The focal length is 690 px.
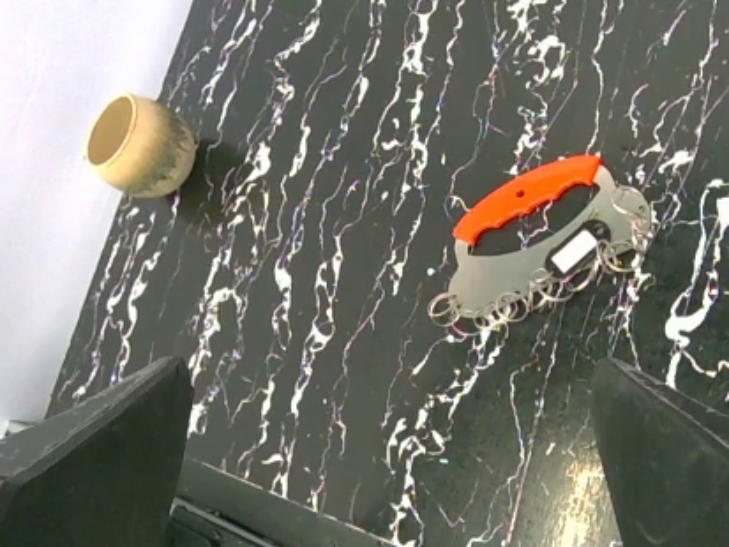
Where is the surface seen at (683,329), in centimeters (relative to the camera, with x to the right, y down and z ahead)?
(18.9, 3.3, 39.8)

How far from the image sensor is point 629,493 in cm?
12.2

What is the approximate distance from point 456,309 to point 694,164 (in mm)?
185

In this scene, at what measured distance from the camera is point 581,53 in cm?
50.5

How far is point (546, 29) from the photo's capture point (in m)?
0.53

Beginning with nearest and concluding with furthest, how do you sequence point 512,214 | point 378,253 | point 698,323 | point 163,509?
point 163,509
point 698,323
point 512,214
point 378,253

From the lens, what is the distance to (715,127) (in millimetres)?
424

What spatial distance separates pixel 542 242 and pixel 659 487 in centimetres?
37.6

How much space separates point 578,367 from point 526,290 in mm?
66

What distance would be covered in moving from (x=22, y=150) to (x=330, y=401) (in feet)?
1.69

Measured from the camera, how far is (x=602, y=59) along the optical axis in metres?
0.49

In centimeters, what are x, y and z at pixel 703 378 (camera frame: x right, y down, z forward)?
(19.3, 6.0, 38.2)

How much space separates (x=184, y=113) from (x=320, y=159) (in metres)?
0.26

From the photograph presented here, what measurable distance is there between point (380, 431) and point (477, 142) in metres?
0.23

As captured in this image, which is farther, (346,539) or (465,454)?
(346,539)

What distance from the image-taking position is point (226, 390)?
62.3 centimetres

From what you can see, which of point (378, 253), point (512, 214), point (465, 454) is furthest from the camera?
point (378, 253)

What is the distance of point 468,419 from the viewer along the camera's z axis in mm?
466

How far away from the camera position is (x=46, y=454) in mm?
93

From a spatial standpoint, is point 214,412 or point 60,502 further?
point 214,412

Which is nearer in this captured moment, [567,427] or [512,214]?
[567,427]

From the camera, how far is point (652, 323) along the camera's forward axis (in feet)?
1.34

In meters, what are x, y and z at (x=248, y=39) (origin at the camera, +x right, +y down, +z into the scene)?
(-0.130, -0.262, 0.786)
